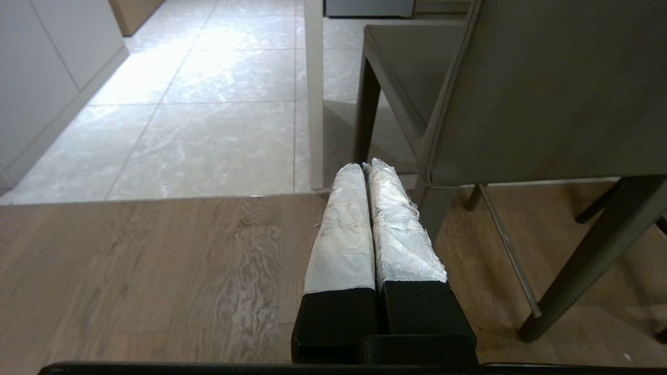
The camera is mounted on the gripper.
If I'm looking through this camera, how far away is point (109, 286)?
About 34.3 in from the camera.
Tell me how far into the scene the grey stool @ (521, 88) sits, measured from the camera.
Around 12.2 in.
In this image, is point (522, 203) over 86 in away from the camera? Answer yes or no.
no
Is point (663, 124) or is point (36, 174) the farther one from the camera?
It's point (36, 174).
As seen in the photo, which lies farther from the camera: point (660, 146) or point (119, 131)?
It's point (119, 131).
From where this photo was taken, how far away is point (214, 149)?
Close to 49.9 in.
